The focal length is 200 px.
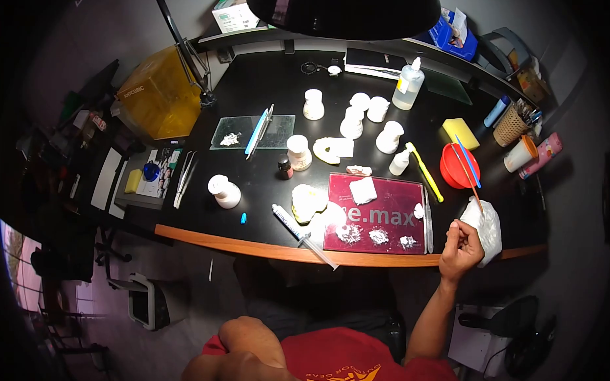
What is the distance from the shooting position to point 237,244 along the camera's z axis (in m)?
0.346

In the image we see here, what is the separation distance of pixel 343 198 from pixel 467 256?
0.256 m

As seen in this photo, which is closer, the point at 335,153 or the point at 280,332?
the point at 335,153

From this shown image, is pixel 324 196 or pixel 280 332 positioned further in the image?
pixel 280 332

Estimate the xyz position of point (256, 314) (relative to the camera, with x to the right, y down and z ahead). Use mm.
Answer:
(-140, 350, 483)

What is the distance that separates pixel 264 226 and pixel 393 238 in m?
0.237

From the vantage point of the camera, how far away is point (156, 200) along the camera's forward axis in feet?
1.999

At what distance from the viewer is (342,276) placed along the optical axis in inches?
21.39

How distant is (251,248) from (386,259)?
0.242 metres

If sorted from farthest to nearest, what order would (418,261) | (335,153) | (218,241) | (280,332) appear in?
(280,332)
(335,153)
(218,241)
(418,261)

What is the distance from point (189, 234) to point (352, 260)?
314 mm

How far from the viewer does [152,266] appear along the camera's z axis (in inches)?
36.85

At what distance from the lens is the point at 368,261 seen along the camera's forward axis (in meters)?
0.318

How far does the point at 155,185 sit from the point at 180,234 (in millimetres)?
440

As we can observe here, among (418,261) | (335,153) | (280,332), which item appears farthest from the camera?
(280,332)

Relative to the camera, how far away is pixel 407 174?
400 millimetres

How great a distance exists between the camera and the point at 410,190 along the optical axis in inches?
14.41

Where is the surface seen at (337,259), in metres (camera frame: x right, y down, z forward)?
(0.055, 0.115, 0.322)

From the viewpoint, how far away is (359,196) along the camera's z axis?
0.363 metres

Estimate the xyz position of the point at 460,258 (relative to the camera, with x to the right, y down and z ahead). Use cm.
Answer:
(26.2, 11.2, 25.2)

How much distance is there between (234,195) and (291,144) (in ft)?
0.472

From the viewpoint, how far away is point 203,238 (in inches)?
13.73

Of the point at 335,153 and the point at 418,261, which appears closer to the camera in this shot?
the point at 418,261
